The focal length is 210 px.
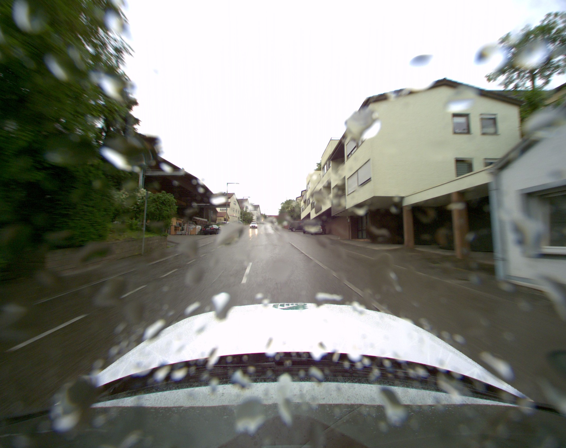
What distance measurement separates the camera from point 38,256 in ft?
20.1

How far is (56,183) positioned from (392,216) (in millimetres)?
17802

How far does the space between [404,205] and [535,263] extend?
792 cm

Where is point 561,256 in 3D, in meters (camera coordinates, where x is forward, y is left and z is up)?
(3.81, -4.94, -0.59)

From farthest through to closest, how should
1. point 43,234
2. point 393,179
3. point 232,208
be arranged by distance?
point 232,208 → point 393,179 → point 43,234

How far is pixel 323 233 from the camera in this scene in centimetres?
2687

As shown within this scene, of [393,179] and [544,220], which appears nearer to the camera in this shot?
[544,220]

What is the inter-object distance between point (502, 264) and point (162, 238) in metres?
15.0

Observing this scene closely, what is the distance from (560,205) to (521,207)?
20.3 inches

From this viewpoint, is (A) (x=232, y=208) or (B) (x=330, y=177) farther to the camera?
(A) (x=232, y=208)

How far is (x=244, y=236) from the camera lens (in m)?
26.0

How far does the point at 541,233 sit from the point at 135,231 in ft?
51.1

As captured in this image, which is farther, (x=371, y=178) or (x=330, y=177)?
(x=330, y=177)

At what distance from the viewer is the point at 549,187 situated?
13.1ft

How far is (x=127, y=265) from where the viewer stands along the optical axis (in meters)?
8.19

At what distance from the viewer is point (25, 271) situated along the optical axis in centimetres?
606

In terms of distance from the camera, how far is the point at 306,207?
139 feet

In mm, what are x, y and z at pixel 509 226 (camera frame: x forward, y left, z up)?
(4779, -5034, -90)

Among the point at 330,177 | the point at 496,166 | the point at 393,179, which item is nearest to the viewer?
the point at 496,166

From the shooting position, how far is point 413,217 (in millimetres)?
14138

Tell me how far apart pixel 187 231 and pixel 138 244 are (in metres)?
20.4

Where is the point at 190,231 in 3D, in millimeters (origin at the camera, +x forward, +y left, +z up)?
(30134, 13729, -1271)

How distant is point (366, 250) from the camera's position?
1142cm
